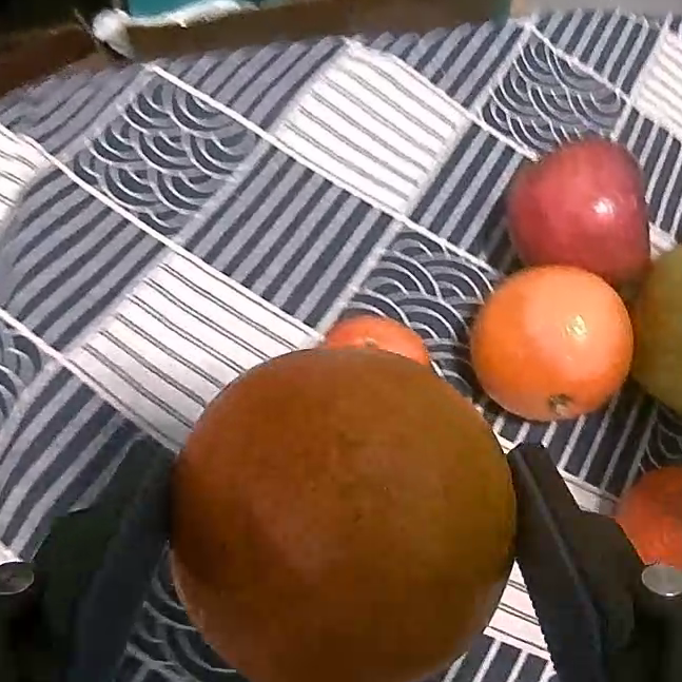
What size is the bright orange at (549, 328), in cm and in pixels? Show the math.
True span ≈ 5.8 cm
Opposite edges: (542, 265), (560, 419)
Span in the image = sqrt((560 - 542)^2 + (419 - 265)^2) = 155 px
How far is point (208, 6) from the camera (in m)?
0.440
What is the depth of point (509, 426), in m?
0.259
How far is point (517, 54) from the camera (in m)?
0.336
